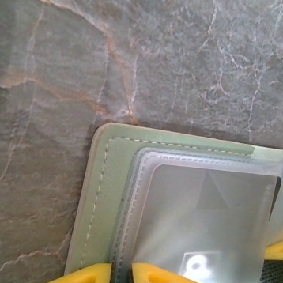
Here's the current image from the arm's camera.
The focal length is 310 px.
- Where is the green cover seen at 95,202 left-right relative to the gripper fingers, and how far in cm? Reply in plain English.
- With respect to the gripper tips, the lateral displacement of the green cover seen at 95,202 is 0.7 cm left.
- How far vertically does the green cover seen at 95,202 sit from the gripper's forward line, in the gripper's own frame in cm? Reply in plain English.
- In the tool frame, the green cover seen at 95,202's up/down displacement from the approach line is 2.6 cm up.
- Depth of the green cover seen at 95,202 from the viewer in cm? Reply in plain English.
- From the lens, the green cover seen at 95,202 is about 8.4 cm away.
